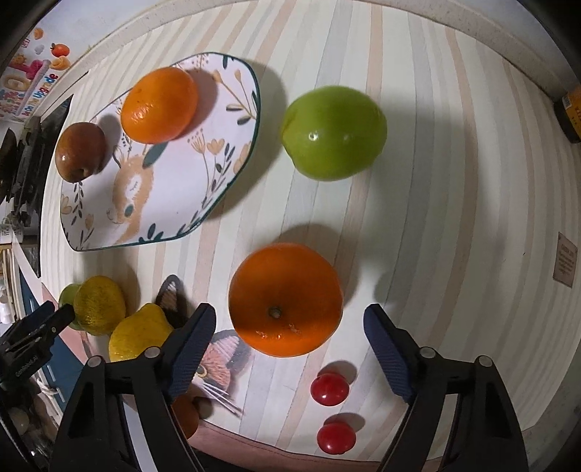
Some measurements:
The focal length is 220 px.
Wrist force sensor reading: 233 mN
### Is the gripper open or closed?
It is open.

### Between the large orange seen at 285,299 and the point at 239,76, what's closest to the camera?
The large orange seen at 285,299.

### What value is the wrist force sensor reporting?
The wrist force sensor is reporting 233 mN.

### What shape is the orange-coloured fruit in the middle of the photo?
It is round, like a ball.

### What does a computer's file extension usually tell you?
It usually tells you what type of file it is, such as a picture or a text document.

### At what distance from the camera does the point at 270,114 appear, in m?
0.144 m.

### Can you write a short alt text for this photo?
A robot gripper reaches over a striped surface with fruit and a patterned plate on it.

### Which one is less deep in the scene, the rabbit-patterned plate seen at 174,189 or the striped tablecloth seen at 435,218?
The striped tablecloth.

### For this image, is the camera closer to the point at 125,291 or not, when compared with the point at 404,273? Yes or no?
No.

